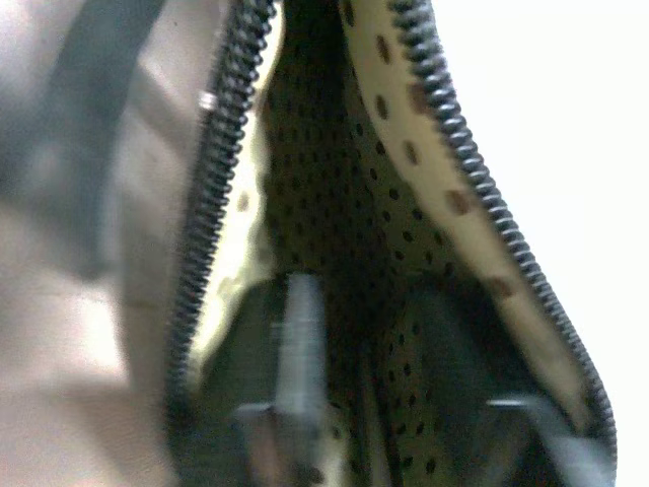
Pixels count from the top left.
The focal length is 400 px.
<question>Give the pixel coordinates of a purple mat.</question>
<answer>There isn't a purple mat in this view.</answer>
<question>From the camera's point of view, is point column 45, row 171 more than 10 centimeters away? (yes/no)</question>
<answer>No.</answer>
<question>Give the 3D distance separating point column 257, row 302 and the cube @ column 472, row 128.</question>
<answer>I don't see the cube anywhere in the frame.</answer>
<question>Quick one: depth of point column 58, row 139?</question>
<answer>Close to 7.8 centimeters.</answer>
